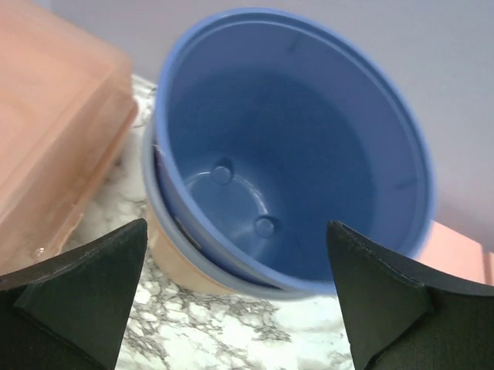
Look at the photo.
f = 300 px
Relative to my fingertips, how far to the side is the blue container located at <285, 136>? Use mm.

right 55 millimetres

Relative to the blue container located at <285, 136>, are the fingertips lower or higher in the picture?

lower

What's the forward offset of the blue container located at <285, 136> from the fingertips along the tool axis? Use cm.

23.0 centimetres

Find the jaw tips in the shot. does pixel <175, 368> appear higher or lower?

lower

